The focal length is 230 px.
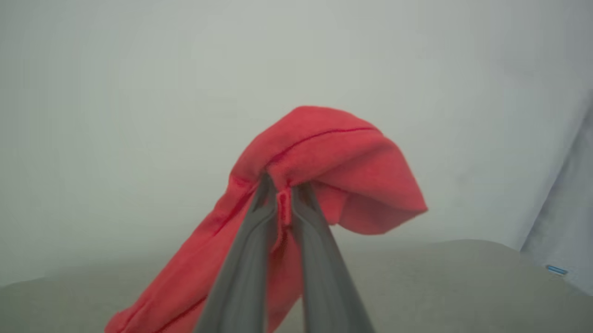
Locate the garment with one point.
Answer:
(324, 157)

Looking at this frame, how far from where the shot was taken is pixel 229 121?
493mm

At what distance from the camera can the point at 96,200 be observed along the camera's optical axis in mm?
473

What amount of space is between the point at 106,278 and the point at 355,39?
66.4cm

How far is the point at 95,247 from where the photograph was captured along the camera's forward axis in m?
0.500

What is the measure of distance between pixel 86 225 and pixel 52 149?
0.178m

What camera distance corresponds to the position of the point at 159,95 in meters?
0.447

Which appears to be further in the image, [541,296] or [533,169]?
[533,169]

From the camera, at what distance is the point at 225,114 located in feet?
1.599

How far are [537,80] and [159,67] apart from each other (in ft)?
3.476

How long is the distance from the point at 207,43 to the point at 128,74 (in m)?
0.163

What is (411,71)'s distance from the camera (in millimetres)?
565

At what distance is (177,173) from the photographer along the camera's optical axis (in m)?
0.496

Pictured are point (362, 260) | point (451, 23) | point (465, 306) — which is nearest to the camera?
point (465, 306)

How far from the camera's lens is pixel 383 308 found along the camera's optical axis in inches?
13.43

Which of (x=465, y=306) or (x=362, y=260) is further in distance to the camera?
(x=362, y=260)

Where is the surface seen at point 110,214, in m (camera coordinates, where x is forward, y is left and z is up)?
(0.488, 0.406, -0.123)

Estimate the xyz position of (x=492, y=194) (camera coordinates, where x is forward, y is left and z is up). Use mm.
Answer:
(764, -689, -126)
